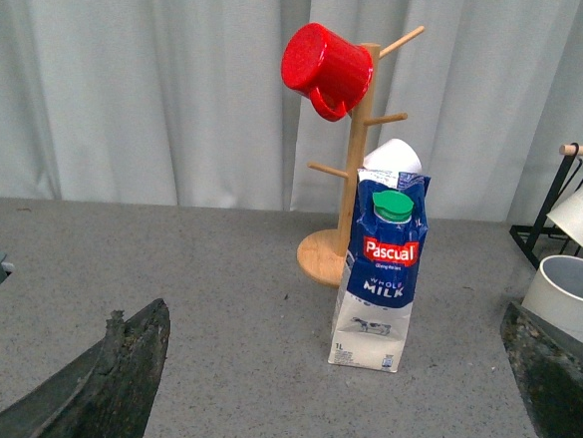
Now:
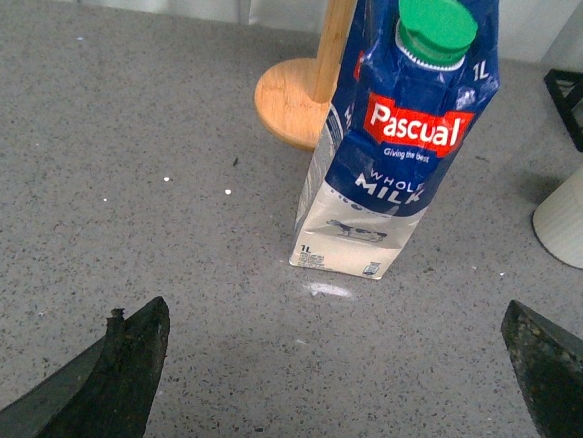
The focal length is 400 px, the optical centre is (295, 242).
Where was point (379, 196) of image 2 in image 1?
[378, 293]
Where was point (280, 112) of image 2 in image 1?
[315, 263]
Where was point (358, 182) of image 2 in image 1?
[365, 286]
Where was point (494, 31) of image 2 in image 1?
[422, 204]
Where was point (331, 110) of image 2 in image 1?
[347, 254]
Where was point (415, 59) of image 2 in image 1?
[384, 219]
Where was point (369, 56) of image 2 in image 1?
[361, 219]
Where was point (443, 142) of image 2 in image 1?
[406, 258]
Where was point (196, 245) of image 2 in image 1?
[261, 351]
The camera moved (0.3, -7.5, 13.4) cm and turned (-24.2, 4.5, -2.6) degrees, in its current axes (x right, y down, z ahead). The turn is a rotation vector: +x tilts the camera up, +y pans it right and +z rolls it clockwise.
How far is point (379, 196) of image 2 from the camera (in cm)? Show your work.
In image 1: (378, 293)
Lens distortion: small
Corrected for the turn = (378, 293) rotated by (24.2, -4.5, 2.6) degrees = (349, 124)
Shift in y = 124 − 196 = -72 px
Pixels from centre = 124 − 242 = -118 px
Depth = (focal length × move down − pixels from centre × move ahead) ÷ shift = (400 × (-7.5) − (-118) × 13.4) ÷ (-72) = (-3000 − (-1581.2)) ÷ (-72) = -1418.8 ÷ (-72) = 19.7 cm
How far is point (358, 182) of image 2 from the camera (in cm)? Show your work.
In image 1: (365, 286)
Lens distortion: small
Corrected for the turn = (365, 286) rotated by (24.2, -4.5, 2.6) degrees = (337, 116)
Shift in y = 116 − 182 = -66 px
Pixels from centre = 116 − 242 = -126 px
Depth = (focal length × move down − pixels from centre × move ahead) ÷ shift = (400 × (-7.5) − (-126) × 13.4) ÷ (-66) = (-3000 − (-1688.4)) ÷ (-66) = -1311.6 ÷ (-66) = 19.9 cm
